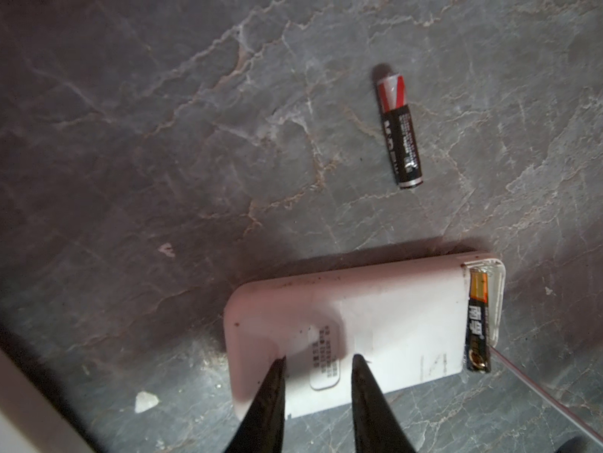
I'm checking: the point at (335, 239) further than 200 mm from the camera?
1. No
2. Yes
1. No
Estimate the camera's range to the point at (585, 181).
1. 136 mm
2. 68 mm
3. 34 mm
1. 136 mm
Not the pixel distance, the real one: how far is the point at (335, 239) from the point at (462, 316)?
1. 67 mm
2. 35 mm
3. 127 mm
1. 67 mm
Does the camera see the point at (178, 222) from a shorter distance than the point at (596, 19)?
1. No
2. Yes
2. Yes
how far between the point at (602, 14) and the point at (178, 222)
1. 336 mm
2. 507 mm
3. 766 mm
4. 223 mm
4. 223 mm
